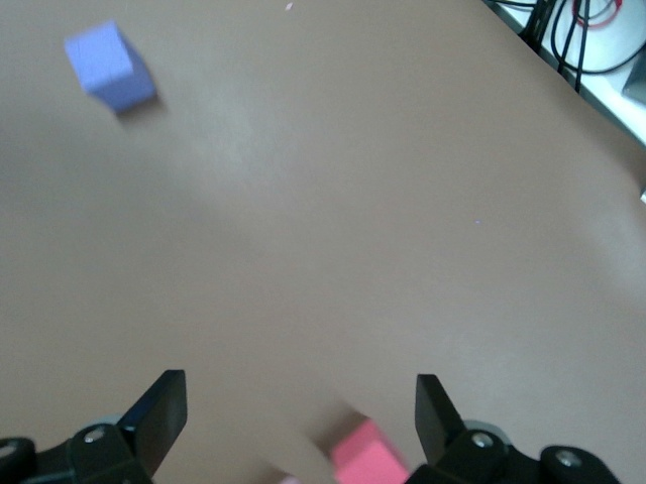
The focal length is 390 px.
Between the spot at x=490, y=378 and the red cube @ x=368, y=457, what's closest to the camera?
That would be the red cube @ x=368, y=457.

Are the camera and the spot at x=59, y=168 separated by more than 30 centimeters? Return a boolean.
True

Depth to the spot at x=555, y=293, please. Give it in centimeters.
About 47 centimeters.

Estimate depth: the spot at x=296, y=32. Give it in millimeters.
About 490 millimeters from the camera.

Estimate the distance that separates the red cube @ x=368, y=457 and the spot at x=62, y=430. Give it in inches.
Roughly 15 inches in a straight line.

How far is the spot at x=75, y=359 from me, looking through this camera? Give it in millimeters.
Depth: 472 millimeters.

